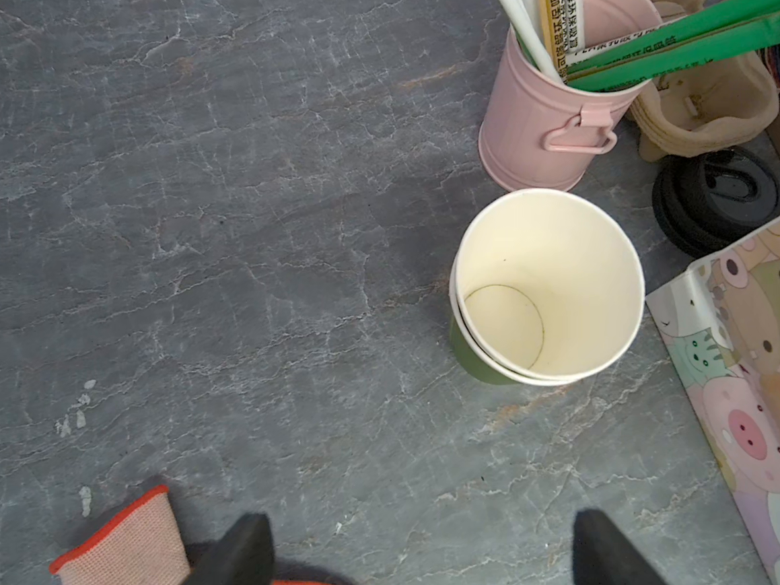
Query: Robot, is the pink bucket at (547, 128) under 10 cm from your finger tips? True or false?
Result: false
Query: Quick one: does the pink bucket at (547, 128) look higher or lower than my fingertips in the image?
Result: higher
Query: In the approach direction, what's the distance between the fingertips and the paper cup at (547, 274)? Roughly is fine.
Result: about 19 cm
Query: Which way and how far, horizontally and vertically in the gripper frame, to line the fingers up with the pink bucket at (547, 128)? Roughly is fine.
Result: right by 9 cm; up by 4 cm
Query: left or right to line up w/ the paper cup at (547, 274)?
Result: right
